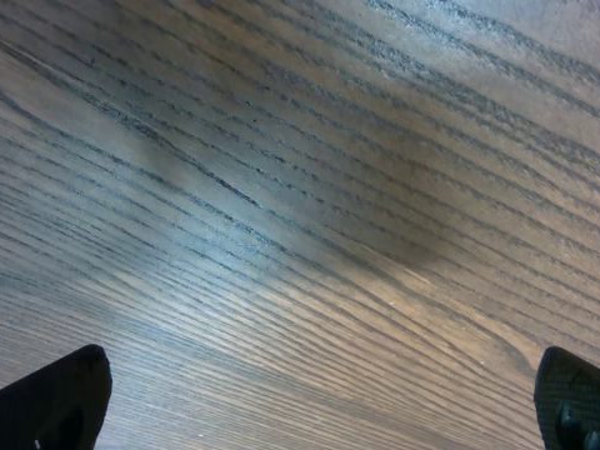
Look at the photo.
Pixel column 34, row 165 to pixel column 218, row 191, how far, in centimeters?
5.0 cm
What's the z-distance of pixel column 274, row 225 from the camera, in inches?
4.9 in
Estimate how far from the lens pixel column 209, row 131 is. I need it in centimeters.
10.8 cm
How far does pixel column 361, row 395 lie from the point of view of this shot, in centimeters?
17.9 cm
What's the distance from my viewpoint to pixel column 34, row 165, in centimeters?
11.4 cm
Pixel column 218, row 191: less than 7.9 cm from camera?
no
